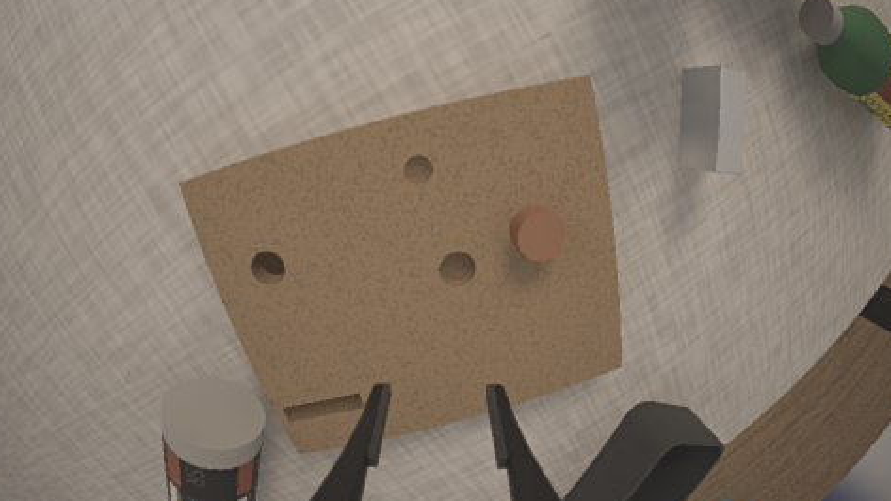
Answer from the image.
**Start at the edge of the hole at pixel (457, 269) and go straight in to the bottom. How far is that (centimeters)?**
0.7

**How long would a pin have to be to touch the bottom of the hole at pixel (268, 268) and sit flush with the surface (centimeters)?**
1.3

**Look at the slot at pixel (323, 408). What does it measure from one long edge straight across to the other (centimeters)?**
1.0

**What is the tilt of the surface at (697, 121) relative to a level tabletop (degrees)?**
90

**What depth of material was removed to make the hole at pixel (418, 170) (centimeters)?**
0.4

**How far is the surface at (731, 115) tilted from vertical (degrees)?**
89

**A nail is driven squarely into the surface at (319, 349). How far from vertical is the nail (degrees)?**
0

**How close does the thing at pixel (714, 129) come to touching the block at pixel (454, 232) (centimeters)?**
5.7

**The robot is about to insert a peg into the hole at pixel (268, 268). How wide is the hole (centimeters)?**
1.6

